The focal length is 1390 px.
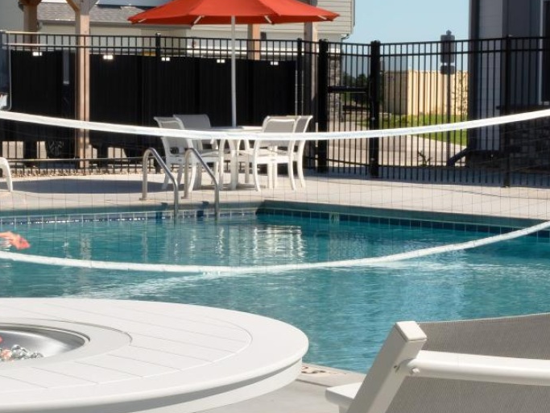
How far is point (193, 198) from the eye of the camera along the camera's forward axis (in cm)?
1366

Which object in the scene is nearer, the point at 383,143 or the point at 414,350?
the point at 414,350

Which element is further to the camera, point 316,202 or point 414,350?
point 316,202

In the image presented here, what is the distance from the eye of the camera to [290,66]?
18.6m

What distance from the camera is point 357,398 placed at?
1857mm

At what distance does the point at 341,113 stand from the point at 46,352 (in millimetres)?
16272

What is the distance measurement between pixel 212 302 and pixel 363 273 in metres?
1.80

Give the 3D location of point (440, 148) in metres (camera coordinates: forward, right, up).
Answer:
(25.47, 2.98, 1.06)

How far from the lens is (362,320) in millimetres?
7646

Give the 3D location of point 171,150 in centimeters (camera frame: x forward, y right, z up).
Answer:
(1475, -110, 59)

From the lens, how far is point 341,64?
18.2 m

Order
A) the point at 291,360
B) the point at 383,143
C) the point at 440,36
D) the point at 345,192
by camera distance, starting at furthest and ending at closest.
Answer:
1. the point at 383,143
2. the point at 440,36
3. the point at 345,192
4. the point at 291,360

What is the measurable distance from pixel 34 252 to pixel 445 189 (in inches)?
216

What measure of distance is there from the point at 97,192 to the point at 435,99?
8.11 m

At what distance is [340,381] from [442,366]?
3.16 m

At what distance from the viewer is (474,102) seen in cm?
1889

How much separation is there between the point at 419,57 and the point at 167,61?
3.20 metres

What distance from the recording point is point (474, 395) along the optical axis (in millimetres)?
2019

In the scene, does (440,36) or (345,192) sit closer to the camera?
(345,192)

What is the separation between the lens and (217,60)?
59.5 feet

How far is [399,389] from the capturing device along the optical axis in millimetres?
1884

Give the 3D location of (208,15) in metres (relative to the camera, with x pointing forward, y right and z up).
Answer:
(15.16, -0.72, 2.08)

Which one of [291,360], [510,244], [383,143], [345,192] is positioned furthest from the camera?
[383,143]
